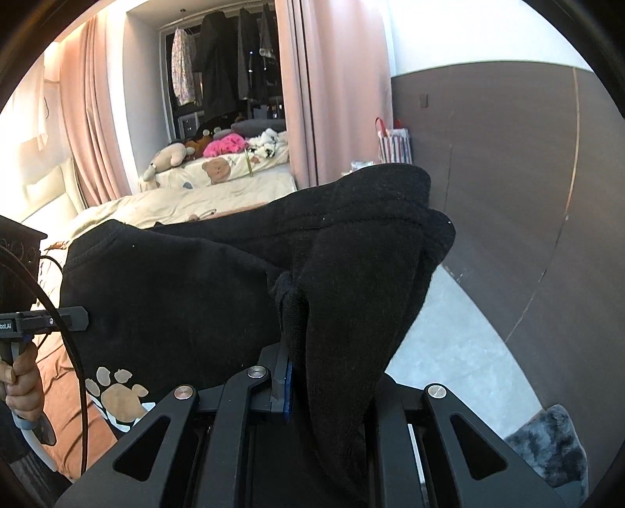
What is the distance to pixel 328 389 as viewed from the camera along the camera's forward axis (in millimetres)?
71

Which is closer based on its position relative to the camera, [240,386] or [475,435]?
[475,435]

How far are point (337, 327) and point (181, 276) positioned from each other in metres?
0.15

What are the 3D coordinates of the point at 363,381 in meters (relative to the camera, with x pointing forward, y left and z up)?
(0.067, -0.016, -0.034)

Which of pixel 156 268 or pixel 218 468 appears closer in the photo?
pixel 218 468

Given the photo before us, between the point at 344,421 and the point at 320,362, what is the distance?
0.02 meters

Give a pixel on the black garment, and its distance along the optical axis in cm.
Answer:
(176, 293), 17.5 cm

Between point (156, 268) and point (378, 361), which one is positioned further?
point (156, 268)

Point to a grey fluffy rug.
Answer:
(547, 446)

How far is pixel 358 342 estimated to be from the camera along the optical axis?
0.231 ft

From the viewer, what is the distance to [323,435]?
6.9 cm

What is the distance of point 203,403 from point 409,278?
0.249 feet

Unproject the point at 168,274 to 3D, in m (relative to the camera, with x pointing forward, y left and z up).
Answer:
(0.177, 0.111, -0.007)

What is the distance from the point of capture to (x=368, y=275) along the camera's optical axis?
7.5cm

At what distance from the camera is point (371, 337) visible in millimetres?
70

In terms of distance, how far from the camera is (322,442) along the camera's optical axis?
0.07 m

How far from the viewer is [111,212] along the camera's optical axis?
38.26 inches

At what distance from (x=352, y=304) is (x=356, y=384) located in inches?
0.96

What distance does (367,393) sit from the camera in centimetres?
6.6
